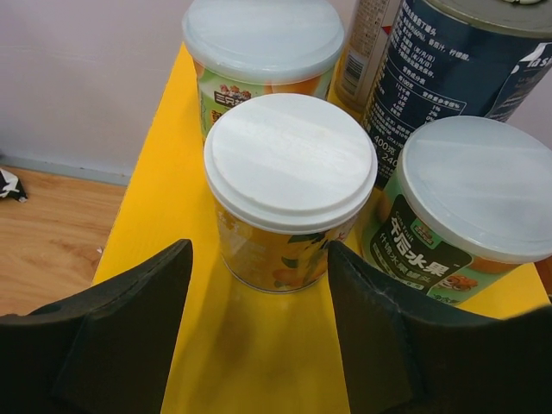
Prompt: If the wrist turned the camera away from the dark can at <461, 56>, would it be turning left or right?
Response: left

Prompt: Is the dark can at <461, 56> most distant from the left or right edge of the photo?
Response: left

